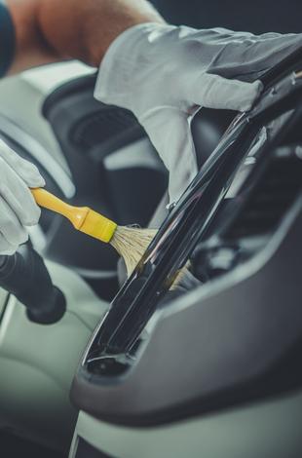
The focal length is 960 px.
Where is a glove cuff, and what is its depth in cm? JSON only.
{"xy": [124, 63], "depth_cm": 119.9}
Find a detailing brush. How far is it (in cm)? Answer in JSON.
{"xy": [100, 228], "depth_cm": 98.9}
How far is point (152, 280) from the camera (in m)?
0.92
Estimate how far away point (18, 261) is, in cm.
102.3
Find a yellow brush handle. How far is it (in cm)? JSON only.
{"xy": [60, 207], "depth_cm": 98.9}
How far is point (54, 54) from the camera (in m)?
1.52
